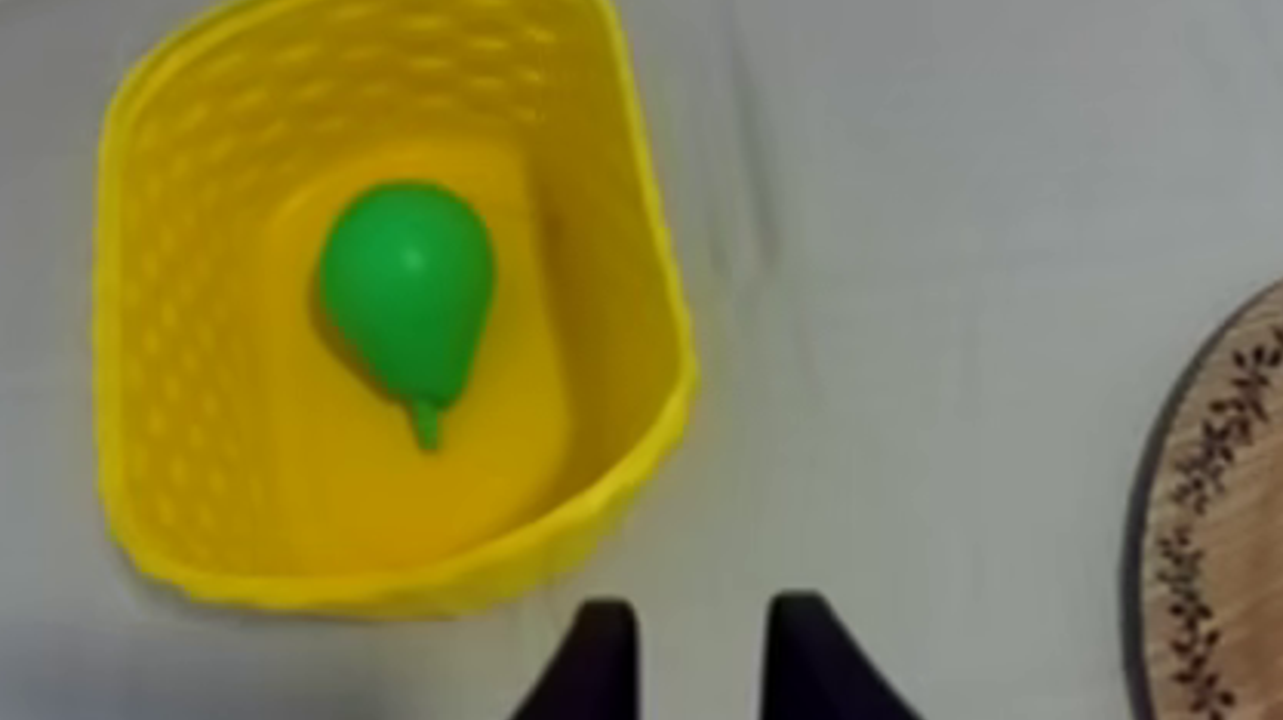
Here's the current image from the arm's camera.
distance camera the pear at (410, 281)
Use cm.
Around 42.0 cm.

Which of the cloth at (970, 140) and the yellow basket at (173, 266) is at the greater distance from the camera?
The cloth is farther.

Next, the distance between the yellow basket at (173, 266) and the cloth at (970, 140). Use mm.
It comes to 340 mm.

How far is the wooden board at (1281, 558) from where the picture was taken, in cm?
Somewhere near 44.3 cm.

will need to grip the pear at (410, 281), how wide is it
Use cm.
Approximately 6.5 cm.

